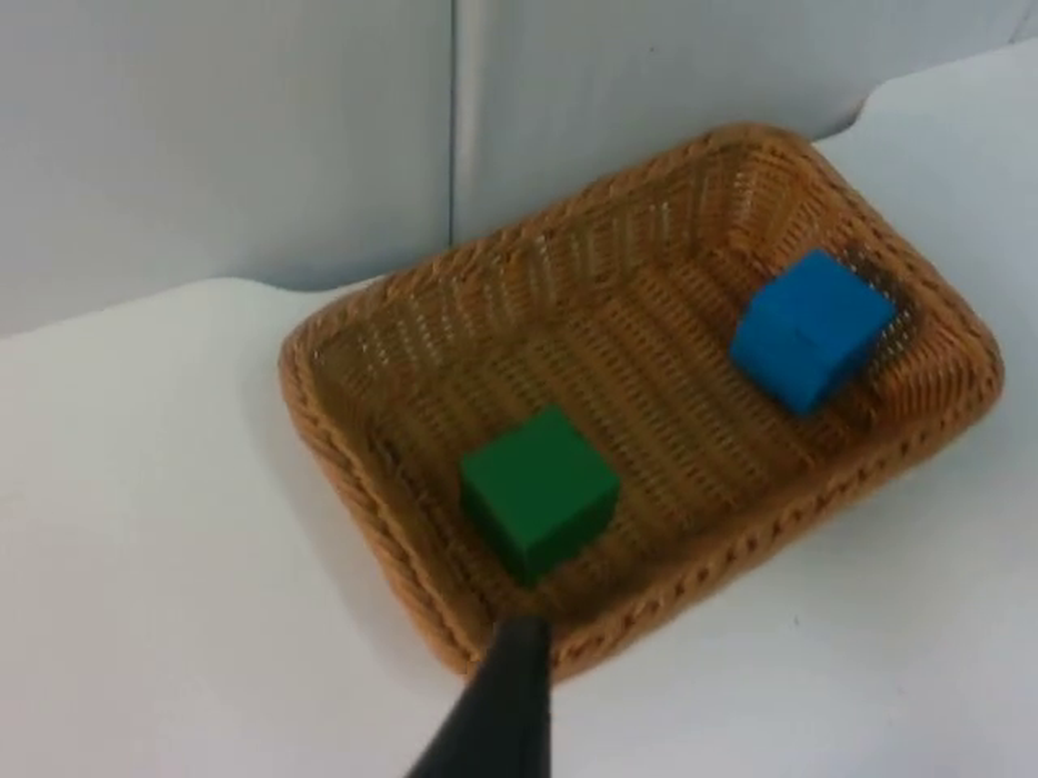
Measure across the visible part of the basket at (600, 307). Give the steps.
Real span ≈ 19.0 cm
Opposite edges: (542, 213), (754, 564)
Apparent span = √((754 − 542)² + (564 − 213)²) = 410 px
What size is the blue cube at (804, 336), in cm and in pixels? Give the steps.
Real span ≈ 6.7 cm
Opposite edges: (765, 389), (852, 274)
Apparent span = √((852 − 765)² + (389 − 274)²) = 144 px
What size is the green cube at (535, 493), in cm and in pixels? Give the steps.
Real span ≈ 5.9 cm
Opposite edges: (482, 533), (595, 451)
Apparent span = √((595 − 482)² + (533 − 451)²) = 140 px
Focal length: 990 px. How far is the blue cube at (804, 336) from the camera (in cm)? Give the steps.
Distance from the camera = focal length × real span ÷ apparent span = 990 × 6.7 ÷ 144 = 46.1 cm
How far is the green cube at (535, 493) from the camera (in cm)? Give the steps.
Distance from the camera = focal length × real span ÷ apparent span = 990 × 5.9 ÷ 140 = 41.7 cm
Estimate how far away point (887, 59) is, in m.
0.61
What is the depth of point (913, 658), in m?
0.45
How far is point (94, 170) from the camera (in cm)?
43.1
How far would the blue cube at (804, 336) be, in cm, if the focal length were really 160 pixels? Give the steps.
Distance from the camera = focal length × real span ÷ apparent span = 160 × 6.7 ÷ 144 = 7.4 cm
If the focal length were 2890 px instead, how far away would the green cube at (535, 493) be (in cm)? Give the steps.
Distance from the camera = focal length × real span ÷ apparent span = 2890 × 5.9 ÷ 140 = 121.8 cm
